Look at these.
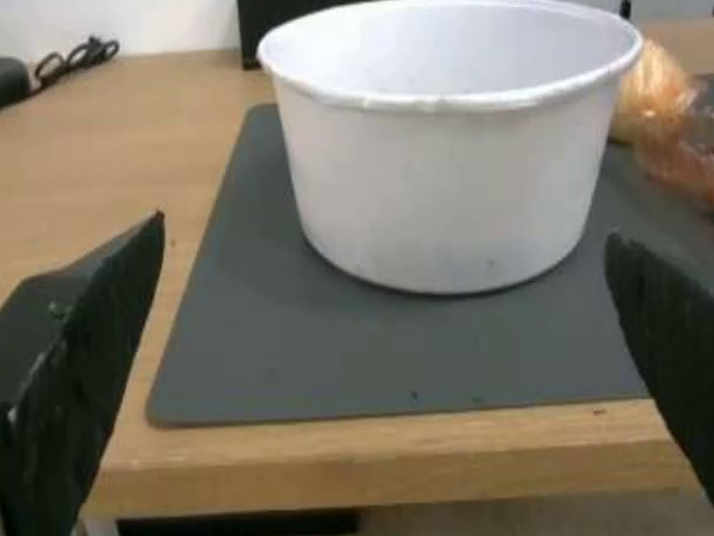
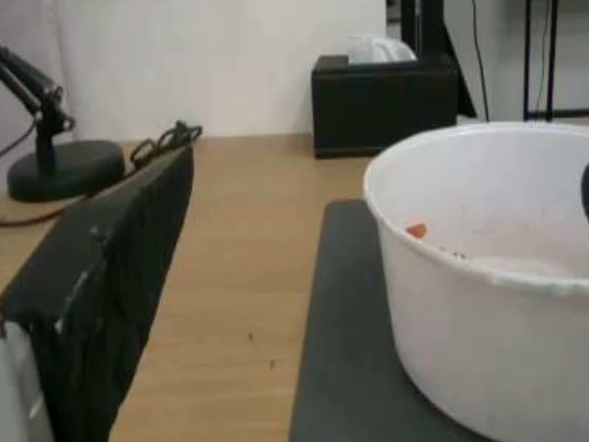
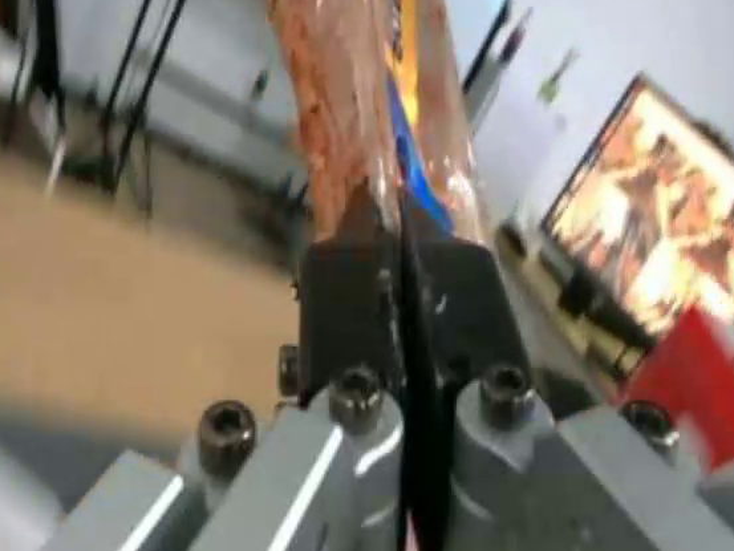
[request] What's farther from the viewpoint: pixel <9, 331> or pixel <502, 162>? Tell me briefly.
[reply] Probably pixel <502, 162>.
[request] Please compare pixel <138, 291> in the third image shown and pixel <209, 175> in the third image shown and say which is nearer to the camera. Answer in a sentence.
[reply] Pixel <138, 291> in the third image shown is the nearer one.
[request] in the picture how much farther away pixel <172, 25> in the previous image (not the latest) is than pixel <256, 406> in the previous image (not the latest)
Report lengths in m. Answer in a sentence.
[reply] Depth difference is 0.49 meters.
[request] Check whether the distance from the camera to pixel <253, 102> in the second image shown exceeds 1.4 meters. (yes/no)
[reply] no
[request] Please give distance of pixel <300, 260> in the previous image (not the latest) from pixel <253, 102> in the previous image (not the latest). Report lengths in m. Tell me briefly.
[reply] Around 0.40 meters, point to point.
